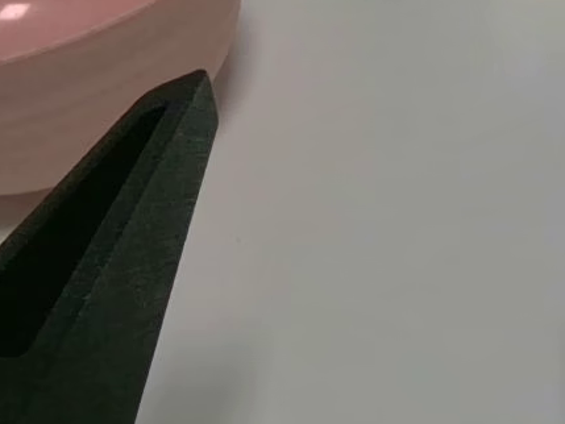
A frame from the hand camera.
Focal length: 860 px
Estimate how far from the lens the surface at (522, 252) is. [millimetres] 243
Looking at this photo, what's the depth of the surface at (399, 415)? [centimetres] 22
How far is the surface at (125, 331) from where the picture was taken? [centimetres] 10
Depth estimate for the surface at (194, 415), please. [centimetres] 23
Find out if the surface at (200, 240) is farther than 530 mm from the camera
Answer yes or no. no
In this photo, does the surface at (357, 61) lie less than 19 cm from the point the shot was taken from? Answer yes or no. no
